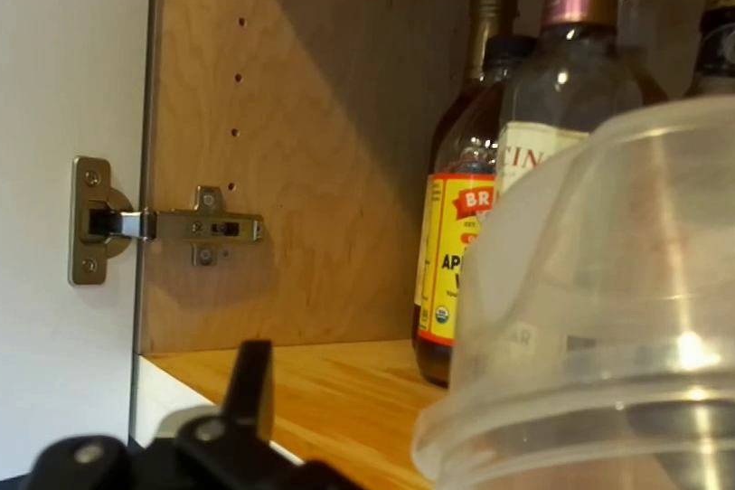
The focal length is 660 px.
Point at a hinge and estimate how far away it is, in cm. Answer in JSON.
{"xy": [108, 222], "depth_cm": 34.9}
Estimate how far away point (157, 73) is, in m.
0.362
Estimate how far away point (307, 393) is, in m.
0.328
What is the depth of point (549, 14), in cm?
26.8
